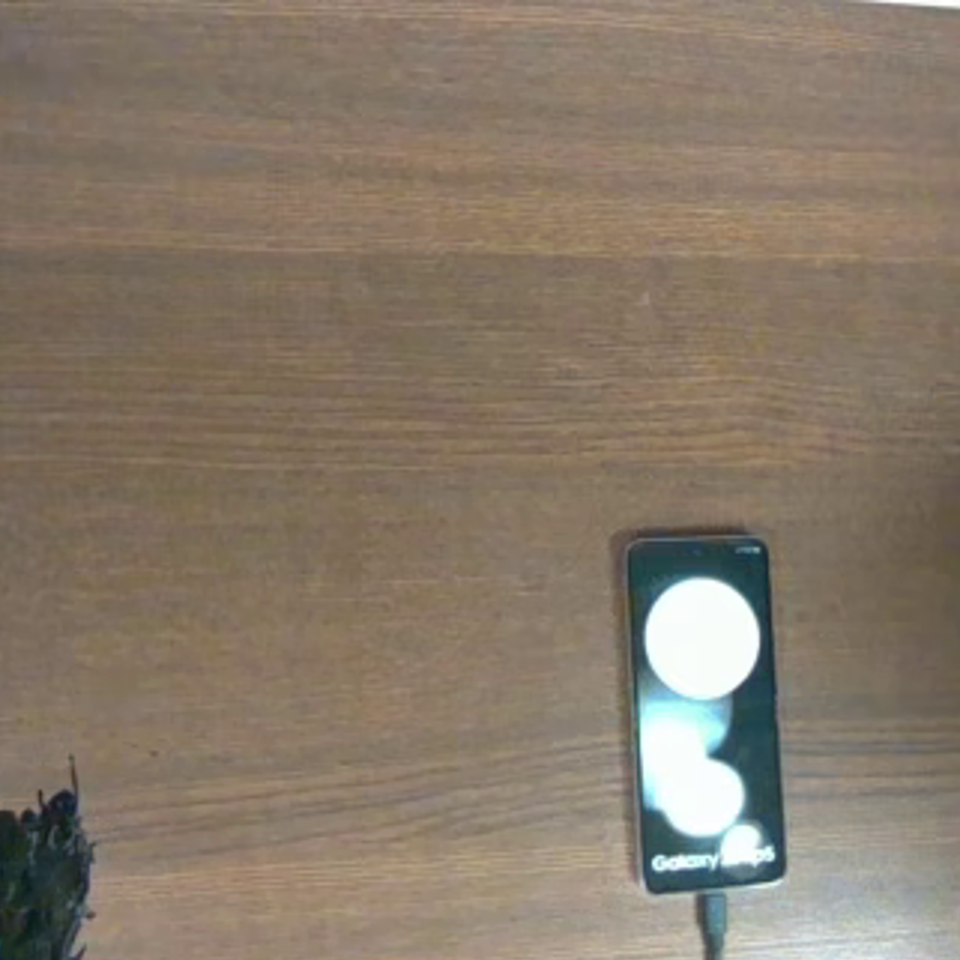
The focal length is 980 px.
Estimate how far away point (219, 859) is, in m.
0.423
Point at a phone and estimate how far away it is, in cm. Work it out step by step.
Pixel: (704, 674)
Edge pixels: (696, 537), (714, 887)
Apparent size = √((714 - 696)² + (887 - 537)²) = 350 px
Real size ≈ 16.4 cm
Distance from the camera = focal length · real size / apparent size = 980 · 16.4 / 350 = 45.9 cm
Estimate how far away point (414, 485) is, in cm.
45.4
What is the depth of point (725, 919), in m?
0.457
